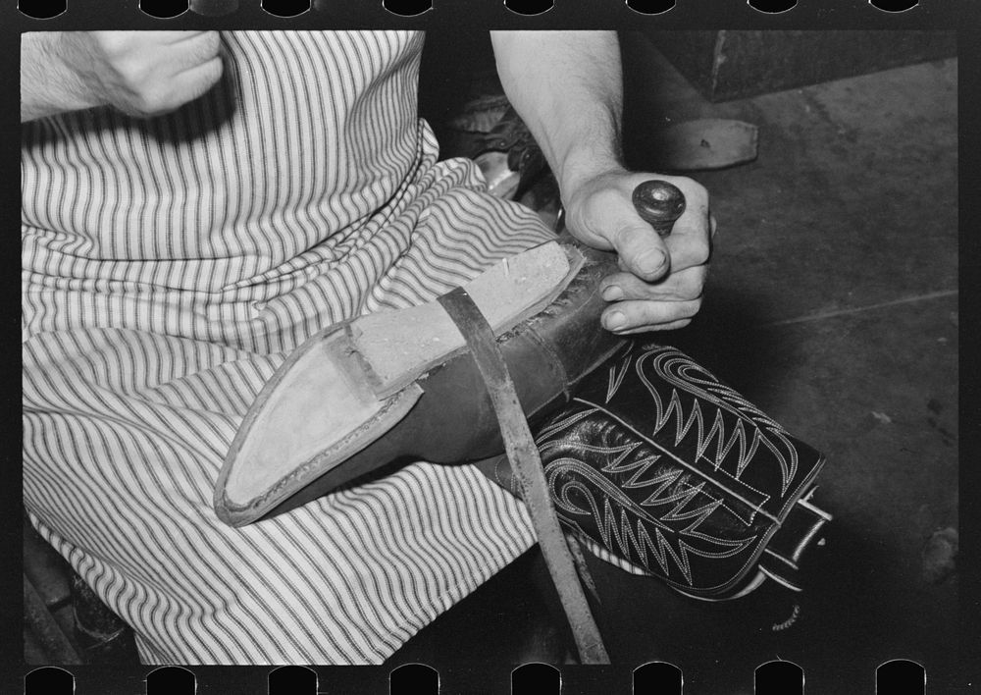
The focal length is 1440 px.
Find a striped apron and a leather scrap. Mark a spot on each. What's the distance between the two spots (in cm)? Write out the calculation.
Striped apron: pixel (218, 321), depth ~ 116.1 cm
Leather scrap: pixel (527, 473), depth ~ 110.5 cm
Offset in the image plane ~ 27.4 cm
Depth offset = 116.1 - 110.5 = 5.6 cm
Straight-line distance = sqrt(offset in the image plane**2 + depth offset**2) = sqrt(27.4**2 + 5.6**2) = 28.0 cm
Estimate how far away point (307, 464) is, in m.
1.039
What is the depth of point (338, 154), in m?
1.171
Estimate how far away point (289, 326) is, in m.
1.186
